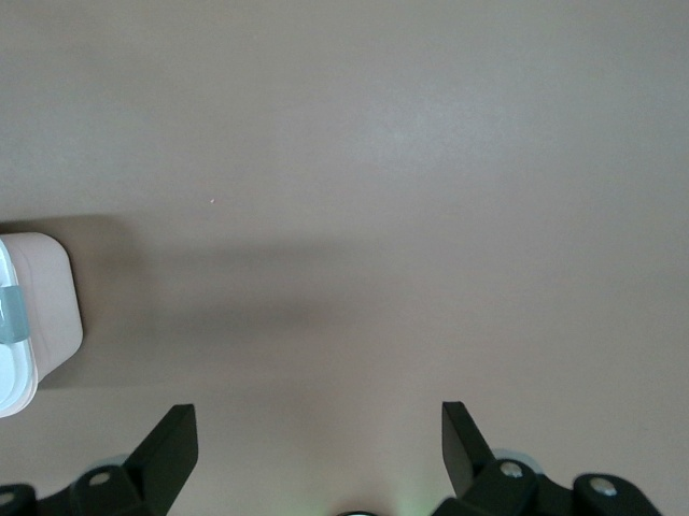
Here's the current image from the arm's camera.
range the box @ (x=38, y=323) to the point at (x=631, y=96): 32.2 in.
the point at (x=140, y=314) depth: 24.7 in.
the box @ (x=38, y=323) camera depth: 20.2 in.
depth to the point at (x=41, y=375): 20.6 in.
